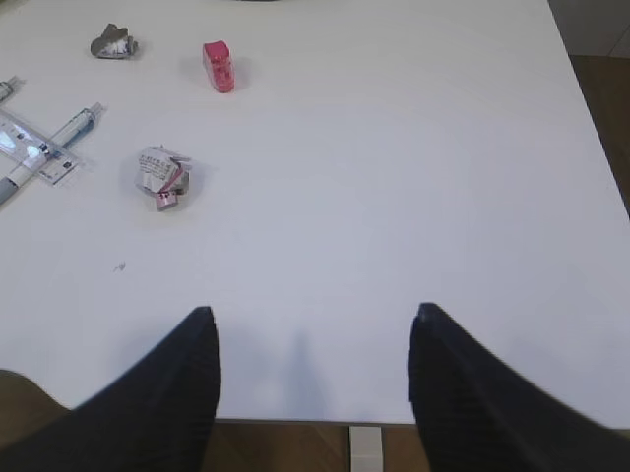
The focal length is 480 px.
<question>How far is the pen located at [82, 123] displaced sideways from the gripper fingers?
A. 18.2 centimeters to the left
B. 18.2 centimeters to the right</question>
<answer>A. 18.2 centimeters to the left</answer>
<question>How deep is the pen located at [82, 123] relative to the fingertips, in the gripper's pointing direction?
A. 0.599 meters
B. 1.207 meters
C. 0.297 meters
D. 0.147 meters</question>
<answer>C. 0.297 meters</answer>
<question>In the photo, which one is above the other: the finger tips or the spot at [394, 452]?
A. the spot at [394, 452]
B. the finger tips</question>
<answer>B. the finger tips</answer>
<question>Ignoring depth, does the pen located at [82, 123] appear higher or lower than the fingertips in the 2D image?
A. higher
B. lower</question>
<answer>A. higher</answer>
